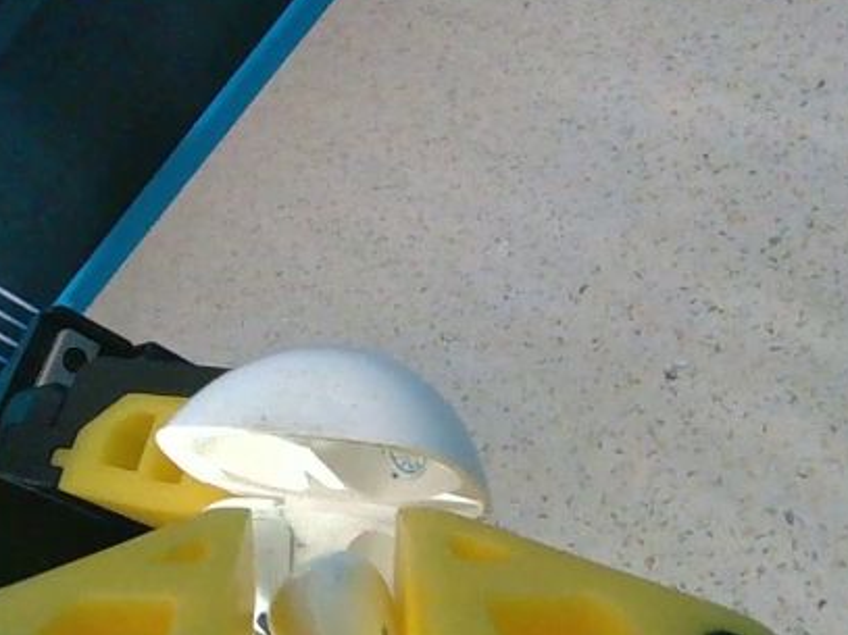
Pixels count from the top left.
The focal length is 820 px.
Side to side, the width of the lid is about 2 centimeters.
The lid has a depth from the camera of 10 centimeters.
The estimate for the length of the lid is 4 centimeters.
